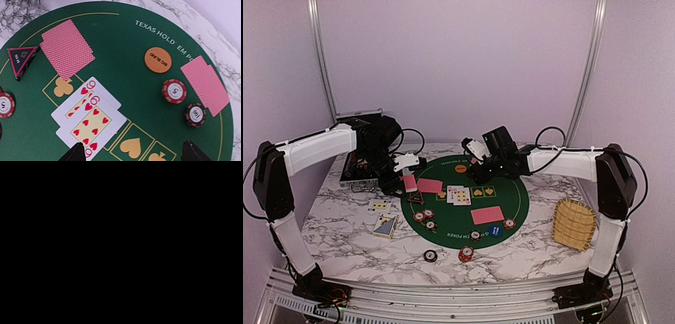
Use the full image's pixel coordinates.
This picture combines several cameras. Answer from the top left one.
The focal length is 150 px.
fingertips → the orange button at (157,59): 18.7 cm.
